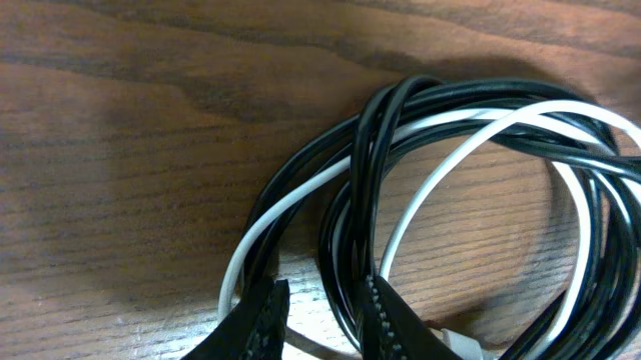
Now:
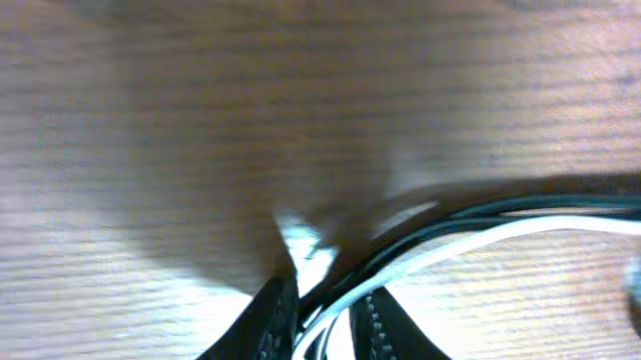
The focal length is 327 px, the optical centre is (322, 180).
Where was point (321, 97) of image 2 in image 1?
[78, 200]
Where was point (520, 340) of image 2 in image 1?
out of view
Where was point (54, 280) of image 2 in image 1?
out of view
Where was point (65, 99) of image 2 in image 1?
out of view
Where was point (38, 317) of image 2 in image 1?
out of view
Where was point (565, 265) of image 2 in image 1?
hidden
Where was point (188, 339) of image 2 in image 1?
out of view
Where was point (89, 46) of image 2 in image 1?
out of view
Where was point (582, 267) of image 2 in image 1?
hidden
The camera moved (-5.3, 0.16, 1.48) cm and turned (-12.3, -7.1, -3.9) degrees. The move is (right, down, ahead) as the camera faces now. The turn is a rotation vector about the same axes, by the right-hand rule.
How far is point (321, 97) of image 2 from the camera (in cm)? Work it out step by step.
In image 1: (78, 200)
Lens distortion: small
Without the rotation = (78, 200) rotated by (12.3, 7.1, 3.9) degrees = (135, 116)
Shift in x = 135 - 321 = -186 px
Pixels from centre = 135 - 322 = -187 px
Depth = (focal length * move right - pixels from centre * move ahead) / shift = (327 * (-5.3) - (-187) * 1.48) / (-186) = (-1733.1 - (-276.76)) / (-186) = -1456.34 / (-186) = 7.8 cm
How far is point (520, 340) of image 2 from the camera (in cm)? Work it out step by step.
In image 1: out of view, so can't triangulate
Depth by eye ~ 11.8 cm
